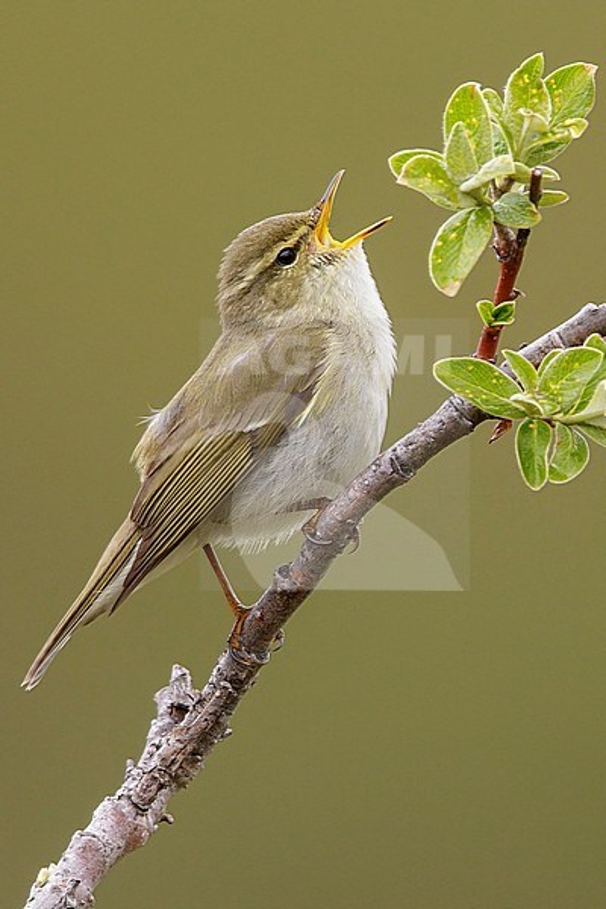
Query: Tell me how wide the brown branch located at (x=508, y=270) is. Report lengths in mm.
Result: 4
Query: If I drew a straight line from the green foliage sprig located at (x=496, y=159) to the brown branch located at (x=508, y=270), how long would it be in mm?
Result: 29
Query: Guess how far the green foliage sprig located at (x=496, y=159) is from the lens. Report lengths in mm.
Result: 328
